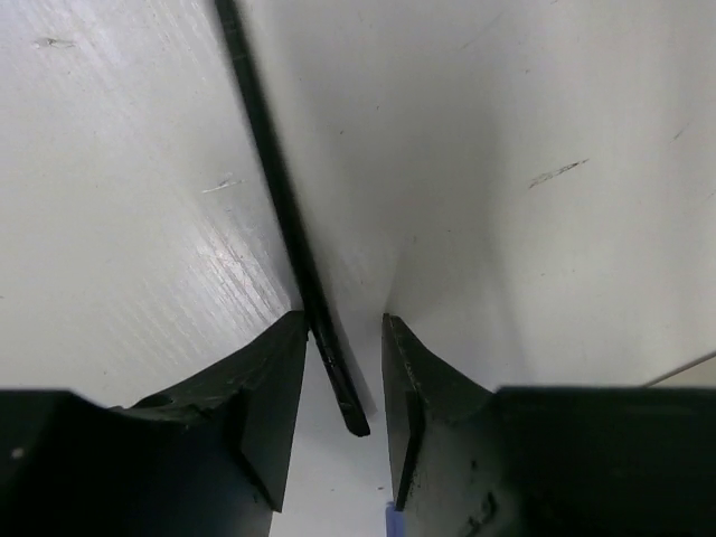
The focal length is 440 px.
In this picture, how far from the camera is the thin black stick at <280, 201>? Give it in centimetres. I'd say 13.0 centimetres.
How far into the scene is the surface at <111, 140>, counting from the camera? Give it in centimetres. Approximately 11.9 centimetres.
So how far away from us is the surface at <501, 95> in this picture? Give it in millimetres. I'd say 115 millimetres.
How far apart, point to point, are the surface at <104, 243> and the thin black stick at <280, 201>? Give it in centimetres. It's about 5.8 centimetres.
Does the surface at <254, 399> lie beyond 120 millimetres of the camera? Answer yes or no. no
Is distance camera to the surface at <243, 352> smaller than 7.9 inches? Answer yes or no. yes
